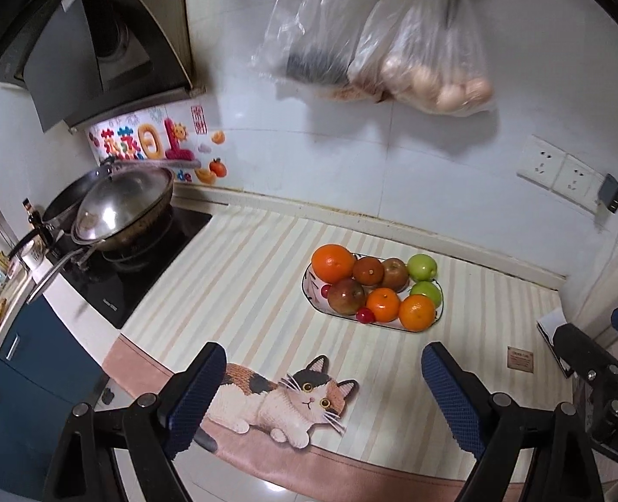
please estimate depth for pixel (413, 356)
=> 15.7 inches.
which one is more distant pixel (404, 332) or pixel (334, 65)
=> Pixel (404, 332).
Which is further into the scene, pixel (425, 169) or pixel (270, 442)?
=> Pixel (425, 169).
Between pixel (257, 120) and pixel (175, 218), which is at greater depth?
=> Pixel (175, 218).
